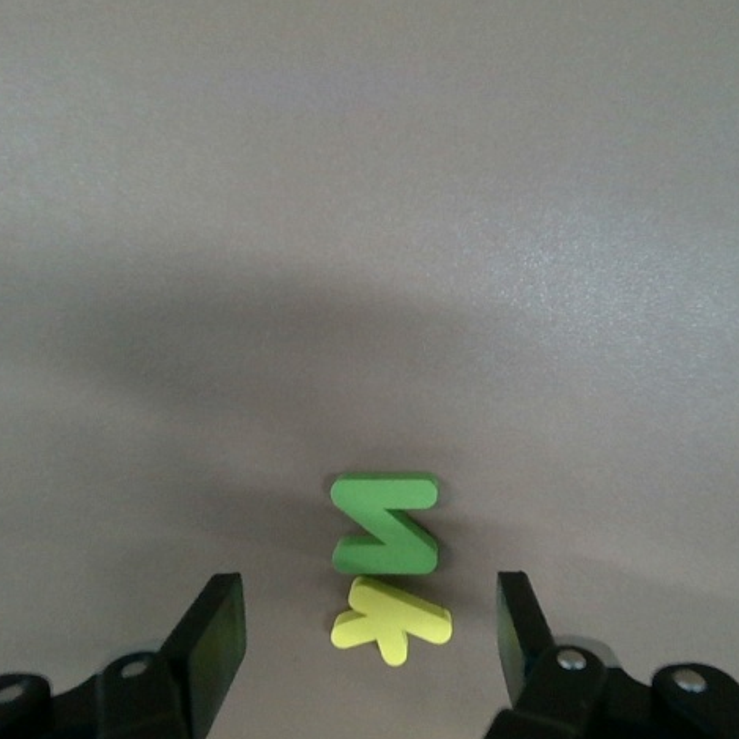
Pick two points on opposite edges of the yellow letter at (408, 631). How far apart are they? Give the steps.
Real size ≈ 3.2 cm
Edges: (346, 610), (443, 643)
Size in pixels = √((443 - 346)² + (643 - 610)²) = 102 px
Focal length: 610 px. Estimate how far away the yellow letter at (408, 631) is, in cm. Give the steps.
Depth = focal length × real size / size in pixels = 610 × 3.2 / 102 = 19.1 cm
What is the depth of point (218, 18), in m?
0.17
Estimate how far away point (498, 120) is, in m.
0.18
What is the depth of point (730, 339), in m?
0.18
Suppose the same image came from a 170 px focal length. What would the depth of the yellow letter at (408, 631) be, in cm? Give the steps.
Depth = focal length × real size / size in pixels = 170 × 3.2 / 102 = 5.3 cm
